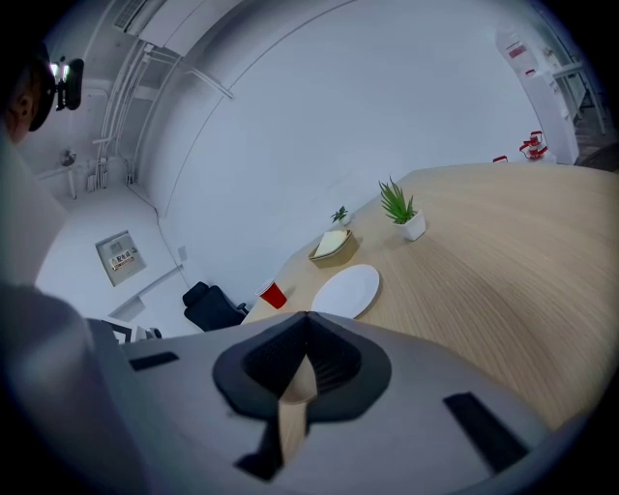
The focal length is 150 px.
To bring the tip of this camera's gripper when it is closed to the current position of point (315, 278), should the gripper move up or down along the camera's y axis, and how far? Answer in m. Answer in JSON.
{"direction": "down", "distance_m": 0.068}

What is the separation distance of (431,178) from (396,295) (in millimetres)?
535

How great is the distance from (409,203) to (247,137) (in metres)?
1.159

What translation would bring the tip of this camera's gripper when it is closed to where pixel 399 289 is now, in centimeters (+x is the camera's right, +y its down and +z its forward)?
(14.9, 2.3, 9.1)

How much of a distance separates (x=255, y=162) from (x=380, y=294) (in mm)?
1117

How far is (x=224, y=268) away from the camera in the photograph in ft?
4.704

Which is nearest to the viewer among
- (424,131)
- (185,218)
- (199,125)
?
(424,131)

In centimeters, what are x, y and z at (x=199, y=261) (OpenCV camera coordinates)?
(-129.7, 25.2, 151.6)

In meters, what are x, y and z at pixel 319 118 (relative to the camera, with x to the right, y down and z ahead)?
(0.076, -0.774, 0.765)

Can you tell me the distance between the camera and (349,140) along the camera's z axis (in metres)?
0.777

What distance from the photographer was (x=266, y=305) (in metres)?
0.528

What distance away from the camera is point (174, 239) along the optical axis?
152.1 centimetres

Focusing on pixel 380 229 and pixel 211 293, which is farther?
pixel 211 293

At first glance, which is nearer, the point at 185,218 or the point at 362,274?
the point at 362,274

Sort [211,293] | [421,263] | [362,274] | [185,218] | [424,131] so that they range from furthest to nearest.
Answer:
[211,293] → [185,218] → [424,131] → [362,274] → [421,263]

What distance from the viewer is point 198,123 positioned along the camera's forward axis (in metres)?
0.930

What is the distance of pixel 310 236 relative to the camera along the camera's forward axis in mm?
1066

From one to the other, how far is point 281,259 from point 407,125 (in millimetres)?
1316

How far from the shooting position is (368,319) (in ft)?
0.633

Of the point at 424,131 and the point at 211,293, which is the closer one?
the point at 424,131

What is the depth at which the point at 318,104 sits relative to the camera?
0.730m

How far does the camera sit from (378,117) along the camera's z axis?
2.216 ft

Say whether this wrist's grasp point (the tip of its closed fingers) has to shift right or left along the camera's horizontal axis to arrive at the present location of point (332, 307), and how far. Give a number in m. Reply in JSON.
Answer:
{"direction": "right", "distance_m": 0.055}

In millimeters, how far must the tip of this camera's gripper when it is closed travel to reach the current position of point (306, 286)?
355

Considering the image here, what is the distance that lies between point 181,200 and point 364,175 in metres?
1.801

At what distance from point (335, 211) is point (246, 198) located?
2.291 ft

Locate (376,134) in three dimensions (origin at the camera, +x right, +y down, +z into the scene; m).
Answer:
(0.417, -0.640, 0.721)
